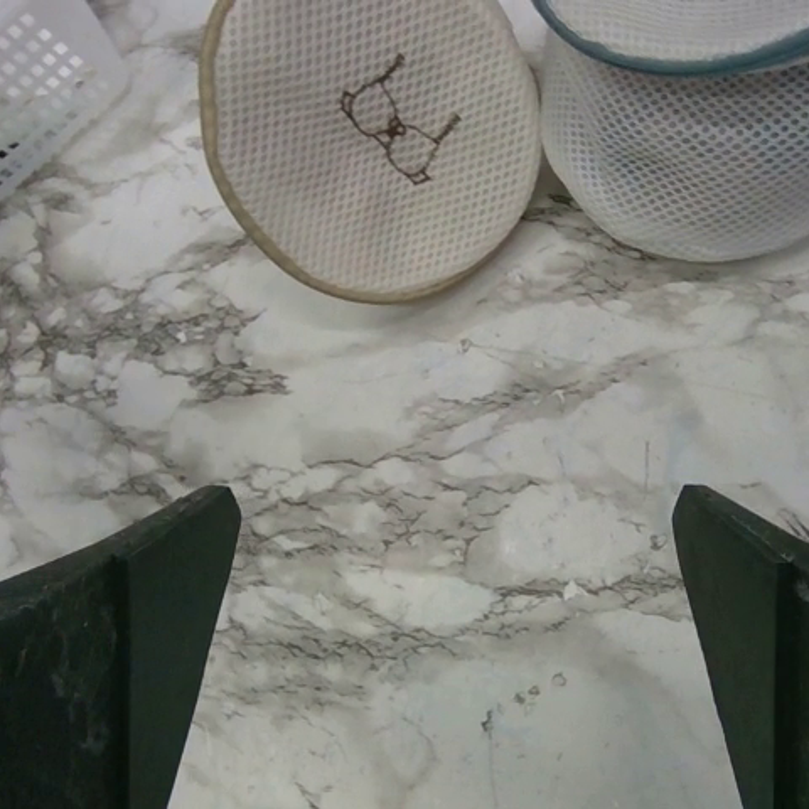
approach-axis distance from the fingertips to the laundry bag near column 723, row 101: 18.6 centimeters.
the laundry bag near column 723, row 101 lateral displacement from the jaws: Right by 10.1 centimeters.
